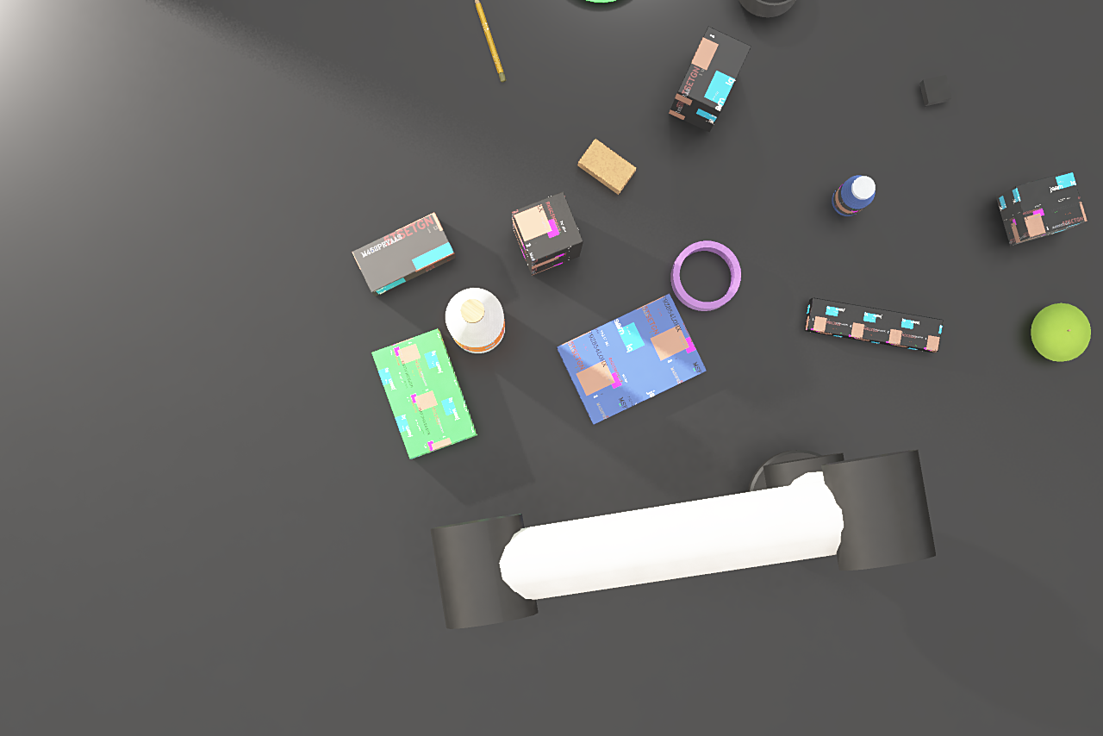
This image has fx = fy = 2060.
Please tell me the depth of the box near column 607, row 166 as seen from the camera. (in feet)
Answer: 9.4 ft
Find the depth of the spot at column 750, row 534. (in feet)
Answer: 7.4 ft
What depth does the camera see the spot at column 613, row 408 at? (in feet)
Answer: 9.4 ft
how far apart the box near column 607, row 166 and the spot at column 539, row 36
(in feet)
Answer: 0.7 ft
